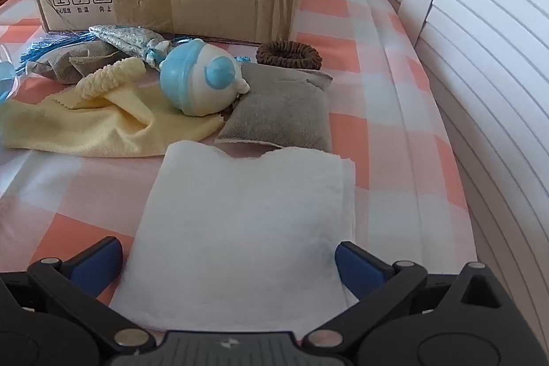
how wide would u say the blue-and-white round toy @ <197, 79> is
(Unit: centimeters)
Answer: around 5 centimeters
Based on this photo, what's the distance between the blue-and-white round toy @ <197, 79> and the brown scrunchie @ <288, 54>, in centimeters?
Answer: around 10 centimeters
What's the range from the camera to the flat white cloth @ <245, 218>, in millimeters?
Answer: around 152 millimeters
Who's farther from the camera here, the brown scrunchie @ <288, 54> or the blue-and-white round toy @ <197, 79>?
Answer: the brown scrunchie
